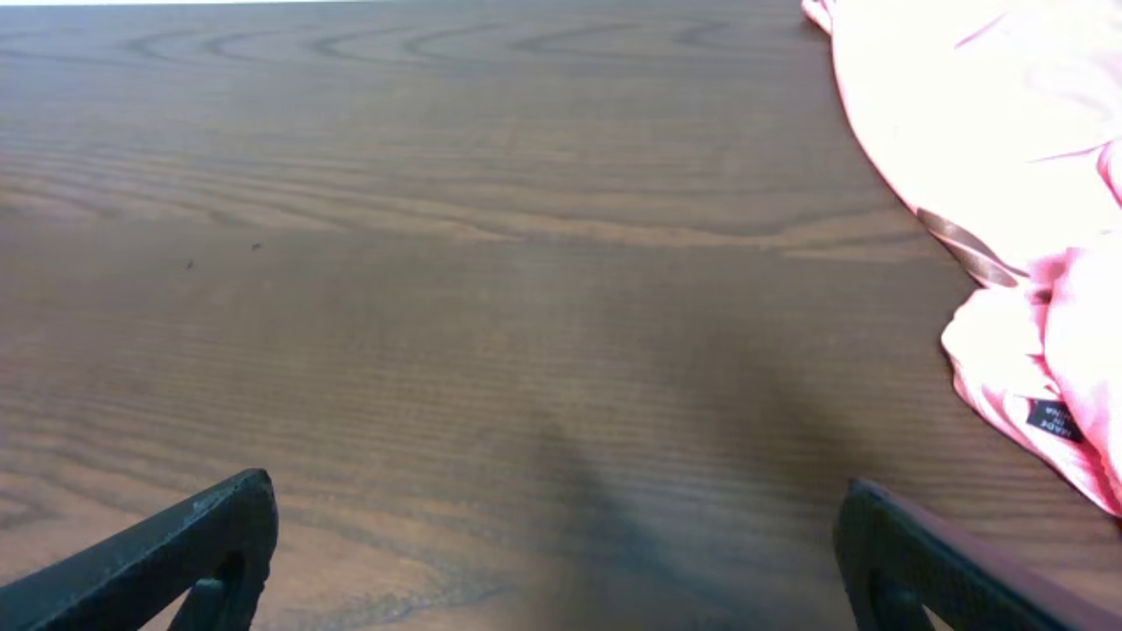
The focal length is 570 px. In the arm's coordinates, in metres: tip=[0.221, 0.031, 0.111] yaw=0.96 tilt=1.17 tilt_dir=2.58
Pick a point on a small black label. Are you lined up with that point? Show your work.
Small black label: pixel (1052, 418)
Going straight down, the gripper lands: below the picture
Error right in the picture ≈ 0.177 m
Error up in the picture ≈ 0.078 m
Picture right, in the arm's axes = (cos(yaw), sin(yaw)) = (cos(0.96), sin(0.96)) = (0.574, 0.819)
Picture up, in the arm's axes = (-sin(yaw), cos(yaw)) = (-0.819, 0.574)
Move = error right × picture right + error up × picture up = 0.177 × (0.574, 0.819) + 0.078 × (-0.819, 0.574) = (0.038, 0.190) m
Target = tip + move = (0.221, 0.031) + (0.038, 0.190) = (0.259, 0.221) m
Length of the move = √(0.038² + 0.190²) = 0.194 m
Lined up (within 0.02 m)? 0.194 ≥ 0.02, so no
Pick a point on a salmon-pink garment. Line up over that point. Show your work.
Salmon-pink garment: pixel (982, 123)
Going straight down, the gripper lands: below the picture
Error right in the picture ≈ 0.249 m
Error up in the picture ≈ 0.283 m
Picture right, in the arm's axes = (cos(yaw), sin(yaw)) = (cos(0.96), sin(0.96)) = (0.574, 0.819)
Picture up, in the arm's axes = (-sin(yaw), cos(yaw)) = (-0.819, 0.574)
Move = error right × picture right + error up × picture up = 0.249 × (0.574, 0.819) + 0.283 × (-0.819, 0.574) = (-0.089, 0.366) m
Target = tip + move = (0.221, 0.031) + (-0.089, 0.366) = (0.132, 0.397) m
Length of the move = √((-0.089)² + 0.366²) = 0.377 m
Lined up to begin with (within 0.02 m)? 0.377 ≥ 0.02, so no
